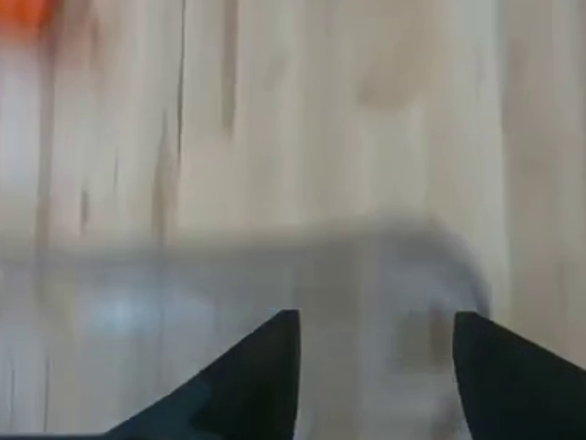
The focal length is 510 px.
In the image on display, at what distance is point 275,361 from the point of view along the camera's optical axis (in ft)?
0.26

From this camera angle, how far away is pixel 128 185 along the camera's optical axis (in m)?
0.39

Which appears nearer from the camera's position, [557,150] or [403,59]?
[557,150]

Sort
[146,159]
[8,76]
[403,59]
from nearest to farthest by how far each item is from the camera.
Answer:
[403,59]
[146,159]
[8,76]

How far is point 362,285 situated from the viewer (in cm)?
31.6

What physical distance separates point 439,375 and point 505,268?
0.07 meters

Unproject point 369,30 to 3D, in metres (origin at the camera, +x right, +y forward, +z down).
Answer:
(0.052, 0.339, -0.126)

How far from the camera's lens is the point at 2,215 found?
433 mm

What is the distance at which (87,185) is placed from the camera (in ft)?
1.33

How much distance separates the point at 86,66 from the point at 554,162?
35.8cm

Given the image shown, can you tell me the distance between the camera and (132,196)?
389 mm

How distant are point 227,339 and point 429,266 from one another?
0.476ft

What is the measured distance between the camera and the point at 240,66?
0.37 meters

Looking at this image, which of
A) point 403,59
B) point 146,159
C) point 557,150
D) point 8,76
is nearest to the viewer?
point 557,150

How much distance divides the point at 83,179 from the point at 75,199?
0.02m

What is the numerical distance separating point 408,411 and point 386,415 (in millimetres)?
14

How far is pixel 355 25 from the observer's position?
0.34 metres

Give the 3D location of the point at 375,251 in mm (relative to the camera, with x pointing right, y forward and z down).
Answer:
(53, 316, 20)

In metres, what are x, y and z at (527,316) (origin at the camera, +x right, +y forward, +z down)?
(0.136, 0.279, 0.056)

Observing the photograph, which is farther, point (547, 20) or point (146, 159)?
point (146, 159)

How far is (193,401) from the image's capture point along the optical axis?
0.07 meters

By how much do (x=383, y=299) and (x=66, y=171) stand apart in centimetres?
27.2

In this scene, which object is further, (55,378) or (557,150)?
(55,378)
